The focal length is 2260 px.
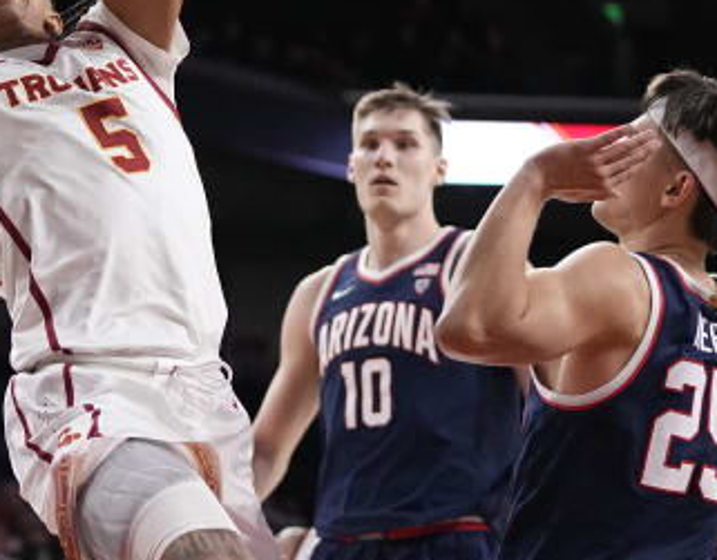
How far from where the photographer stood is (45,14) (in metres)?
5.34

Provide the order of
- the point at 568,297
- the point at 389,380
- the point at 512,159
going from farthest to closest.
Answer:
1. the point at 512,159
2. the point at 389,380
3. the point at 568,297

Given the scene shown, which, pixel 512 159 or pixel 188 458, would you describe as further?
pixel 512 159

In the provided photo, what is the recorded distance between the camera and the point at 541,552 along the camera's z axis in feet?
15.4

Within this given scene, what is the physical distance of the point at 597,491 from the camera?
15.3 feet

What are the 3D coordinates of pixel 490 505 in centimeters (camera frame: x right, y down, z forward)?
(38, 66, 664)

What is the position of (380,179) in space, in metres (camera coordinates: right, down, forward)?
(0.07, -0.30, 6.75)

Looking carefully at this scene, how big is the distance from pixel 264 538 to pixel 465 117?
1150 centimetres

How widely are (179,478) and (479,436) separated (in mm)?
2075

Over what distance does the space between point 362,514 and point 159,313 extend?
1828mm

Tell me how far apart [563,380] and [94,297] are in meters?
1.02

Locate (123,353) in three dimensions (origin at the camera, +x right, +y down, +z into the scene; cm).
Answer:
(-50, 16, 483)

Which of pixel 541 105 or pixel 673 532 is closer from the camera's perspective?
pixel 673 532

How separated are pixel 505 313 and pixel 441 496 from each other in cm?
223

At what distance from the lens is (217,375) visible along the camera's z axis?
198 inches

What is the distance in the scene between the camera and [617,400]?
4.63 meters

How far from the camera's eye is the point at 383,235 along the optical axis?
6.78 metres

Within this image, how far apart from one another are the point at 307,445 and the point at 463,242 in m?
16.2

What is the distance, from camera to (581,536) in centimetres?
466

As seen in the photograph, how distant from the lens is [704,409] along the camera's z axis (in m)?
4.66

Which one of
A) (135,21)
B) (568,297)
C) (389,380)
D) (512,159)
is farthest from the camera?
(512,159)

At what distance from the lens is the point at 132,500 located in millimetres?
4571

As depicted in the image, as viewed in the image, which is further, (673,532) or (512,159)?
(512,159)
